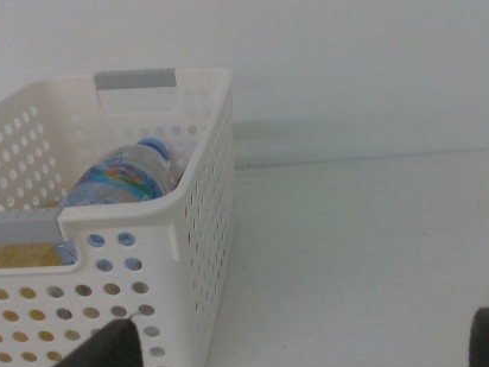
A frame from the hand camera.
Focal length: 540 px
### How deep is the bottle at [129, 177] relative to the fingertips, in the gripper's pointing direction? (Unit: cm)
25.4 centimeters

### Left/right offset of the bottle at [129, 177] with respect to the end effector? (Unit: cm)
left by 11.3 centimeters

